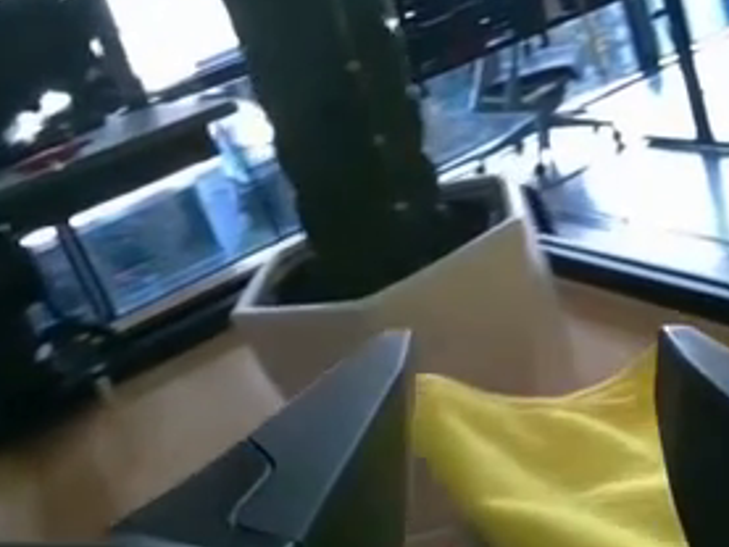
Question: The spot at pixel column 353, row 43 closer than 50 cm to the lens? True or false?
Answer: True

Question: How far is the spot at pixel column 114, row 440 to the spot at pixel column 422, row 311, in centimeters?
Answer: 38.4 cm

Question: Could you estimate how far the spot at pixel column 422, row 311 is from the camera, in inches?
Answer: 12.9 in

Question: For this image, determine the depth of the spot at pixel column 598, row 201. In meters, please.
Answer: 3.286 m

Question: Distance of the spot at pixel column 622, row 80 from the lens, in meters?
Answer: 4.353 m

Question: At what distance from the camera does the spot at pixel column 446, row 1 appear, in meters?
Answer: 2.581 m

